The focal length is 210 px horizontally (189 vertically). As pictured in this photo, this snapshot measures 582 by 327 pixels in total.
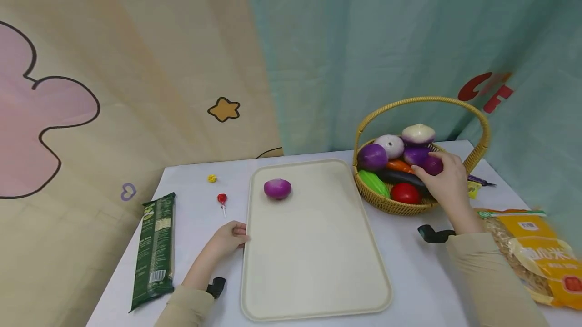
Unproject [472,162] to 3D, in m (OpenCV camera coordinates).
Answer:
(0.386, -0.002, 0.454)

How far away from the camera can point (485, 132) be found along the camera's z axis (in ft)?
1.296

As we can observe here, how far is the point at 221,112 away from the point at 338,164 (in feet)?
1.255

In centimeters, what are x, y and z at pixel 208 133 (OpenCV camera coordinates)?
(-24.9, -10.1, 62.6)

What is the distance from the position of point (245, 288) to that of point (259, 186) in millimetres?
286

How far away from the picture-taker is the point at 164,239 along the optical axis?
1.709 feet

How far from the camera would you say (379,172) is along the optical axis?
56.5 centimetres

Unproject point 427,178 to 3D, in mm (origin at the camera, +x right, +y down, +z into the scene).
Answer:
(270, 33, 424)

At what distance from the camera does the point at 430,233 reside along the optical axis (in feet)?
1.383

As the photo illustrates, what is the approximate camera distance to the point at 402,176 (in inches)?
21.22

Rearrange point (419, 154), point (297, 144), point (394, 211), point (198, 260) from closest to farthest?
point (198, 260) → point (394, 211) → point (419, 154) → point (297, 144)

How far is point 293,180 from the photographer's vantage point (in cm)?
63.4

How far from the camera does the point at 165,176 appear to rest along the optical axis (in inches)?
27.60

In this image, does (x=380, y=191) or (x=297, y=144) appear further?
(x=297, y=144)

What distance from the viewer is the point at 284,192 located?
22.35 inches

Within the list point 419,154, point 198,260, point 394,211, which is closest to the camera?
point 198,260

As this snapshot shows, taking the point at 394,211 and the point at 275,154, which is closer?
the point at 394,211

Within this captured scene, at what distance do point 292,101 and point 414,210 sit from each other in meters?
0.414

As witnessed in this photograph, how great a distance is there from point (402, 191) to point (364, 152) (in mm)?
140

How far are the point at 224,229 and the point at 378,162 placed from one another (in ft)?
1.330

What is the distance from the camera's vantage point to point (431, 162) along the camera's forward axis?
511 mm

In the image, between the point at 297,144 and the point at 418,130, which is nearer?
the point at 418,130

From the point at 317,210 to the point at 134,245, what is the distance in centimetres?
47.0
